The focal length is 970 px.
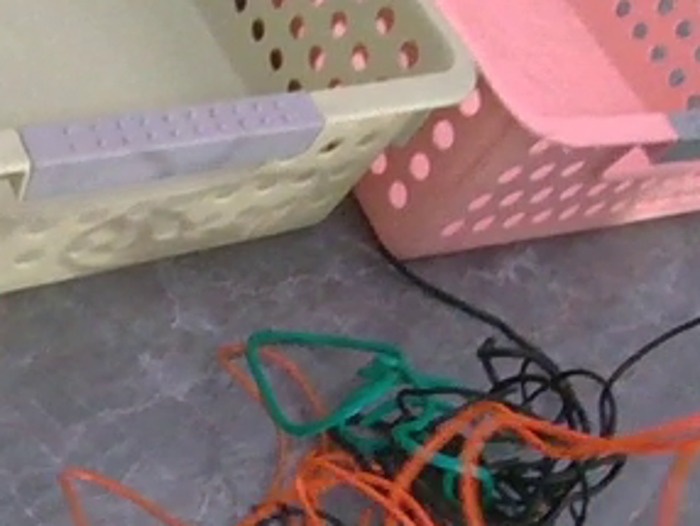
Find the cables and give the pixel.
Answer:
(468, 480)

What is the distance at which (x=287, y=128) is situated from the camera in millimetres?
238

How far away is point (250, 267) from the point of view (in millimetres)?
319

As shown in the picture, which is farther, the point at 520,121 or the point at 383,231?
the point at 383,231

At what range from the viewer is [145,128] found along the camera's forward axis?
215mm

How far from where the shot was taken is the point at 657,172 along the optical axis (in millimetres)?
375

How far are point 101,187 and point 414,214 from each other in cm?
14.1

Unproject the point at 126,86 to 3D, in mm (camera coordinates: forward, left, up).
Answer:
(335, 79, 62)

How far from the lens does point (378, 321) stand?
332 mm

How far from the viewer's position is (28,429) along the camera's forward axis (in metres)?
0.249

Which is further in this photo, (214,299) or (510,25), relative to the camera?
(510,25)

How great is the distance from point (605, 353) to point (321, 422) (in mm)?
136

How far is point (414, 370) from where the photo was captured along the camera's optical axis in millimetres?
321

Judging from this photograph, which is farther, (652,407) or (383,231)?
(652,407)

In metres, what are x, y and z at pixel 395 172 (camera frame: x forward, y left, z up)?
(0.336, -0.014, 0.031)

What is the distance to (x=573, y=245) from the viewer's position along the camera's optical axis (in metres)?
0.405

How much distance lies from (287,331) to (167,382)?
0.158ft

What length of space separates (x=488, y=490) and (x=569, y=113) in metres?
0.219
